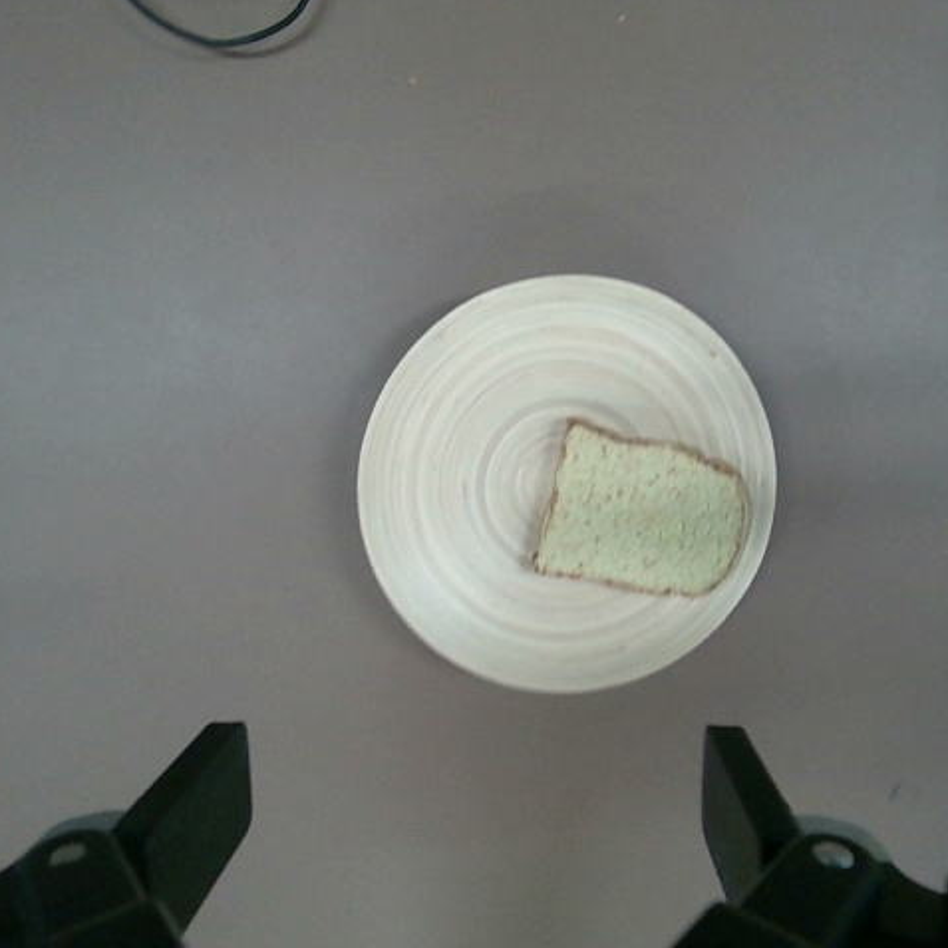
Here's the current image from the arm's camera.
the plate at (460, 452) left/right of gripper: Left
the plate at (460, 452) along-axis offset from fingertips: 16.0 inches
Tool tip up/down in camera frame to the plate at (460, 452): Up
